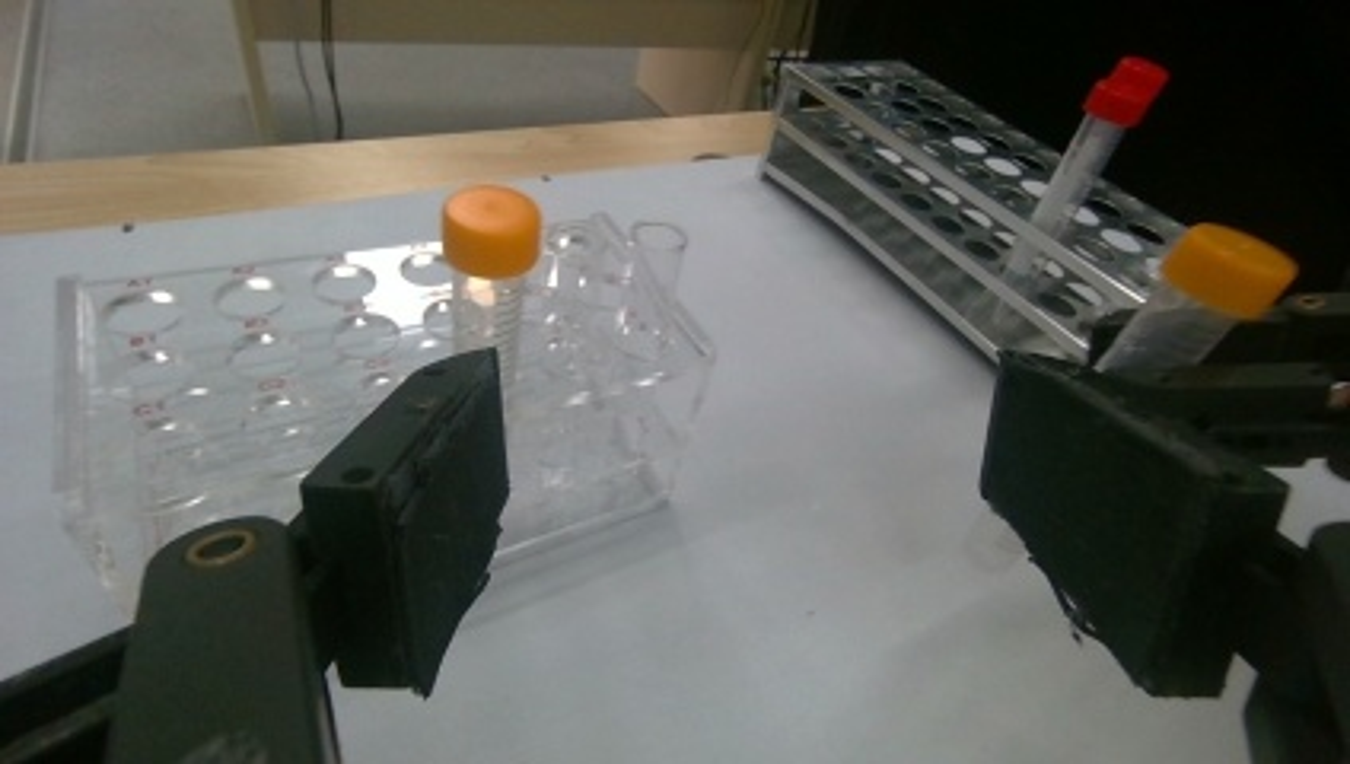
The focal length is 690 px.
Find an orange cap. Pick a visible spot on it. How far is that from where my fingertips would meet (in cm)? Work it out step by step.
Where the fingertips would meet: pixel (736, 394), depth ≈ 11.2 cm
Orange cap: pixel (488, 214), depth ≈ 14.4 cm
Forward = object depth - fingertip depth = 14.4 - 11.2 = 3.2 cm
Right of the fingertips ≈ -4.9 cm
Down from the fingertips ≈ -3.7 cm
Straight-line distance = sqrt(forward^2 + right^2 + down^2) = sqrt(3.2^2 + (-4.9)^2 + (-3.7)^2) = 6.9 cm
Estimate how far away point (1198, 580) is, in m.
0.067
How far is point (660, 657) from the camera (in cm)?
20.9
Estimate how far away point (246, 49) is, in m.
1.292
